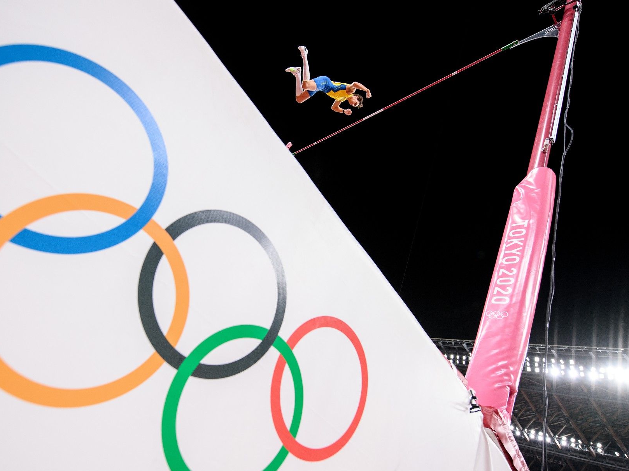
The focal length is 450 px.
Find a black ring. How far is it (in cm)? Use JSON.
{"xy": [150, 307], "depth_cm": 62.5}
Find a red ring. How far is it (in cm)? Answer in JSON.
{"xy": [278, 380], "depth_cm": 73.8}
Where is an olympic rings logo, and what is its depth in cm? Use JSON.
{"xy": [144, 290], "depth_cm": 62.3}
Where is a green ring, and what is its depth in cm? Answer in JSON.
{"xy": [175, 400], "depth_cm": 63.7}
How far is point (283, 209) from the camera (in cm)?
77.9
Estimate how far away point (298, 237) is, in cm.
79.4
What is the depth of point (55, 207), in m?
0.573
